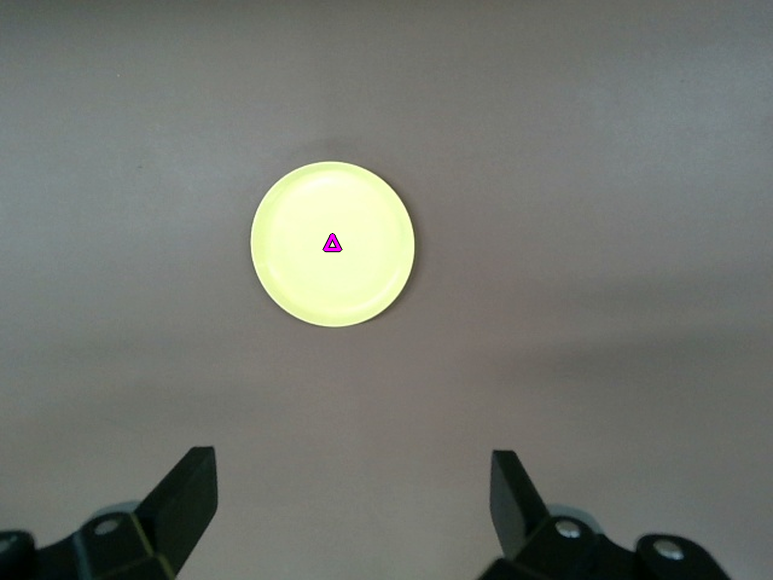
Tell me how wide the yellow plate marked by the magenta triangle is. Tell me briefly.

About 0.187 metres.

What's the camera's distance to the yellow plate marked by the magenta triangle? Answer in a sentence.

The camera is 0.540 metres from the yellow plate marked by the magenta triangle.

